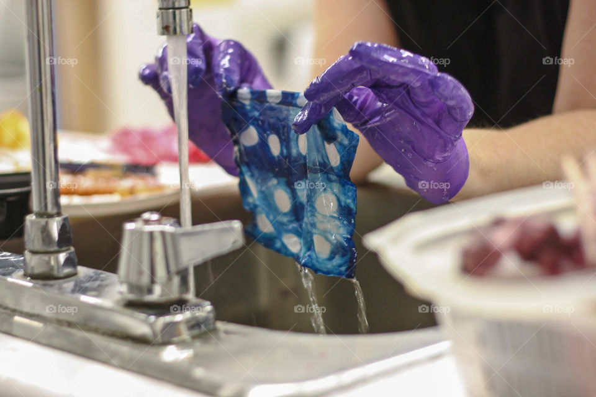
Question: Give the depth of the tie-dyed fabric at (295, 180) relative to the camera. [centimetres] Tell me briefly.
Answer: Around 83.7 centimetres.

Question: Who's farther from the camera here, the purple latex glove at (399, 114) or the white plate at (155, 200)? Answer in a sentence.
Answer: The white plate, it's more distant.

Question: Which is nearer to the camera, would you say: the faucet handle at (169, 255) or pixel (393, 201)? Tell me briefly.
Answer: the faucet handle at (169, 255)

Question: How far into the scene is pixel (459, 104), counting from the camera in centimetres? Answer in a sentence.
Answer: I'd say 73.0 centimetres.

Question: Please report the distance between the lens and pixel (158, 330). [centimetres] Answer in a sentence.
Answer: The camera is 67.6 centimetres from pixel (158, 330).

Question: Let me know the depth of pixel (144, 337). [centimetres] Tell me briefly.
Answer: Roughly 68.1 centimetres from the viewpoint.

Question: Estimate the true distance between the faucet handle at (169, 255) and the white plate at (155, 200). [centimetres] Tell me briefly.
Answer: roughly 47.1 centimetres

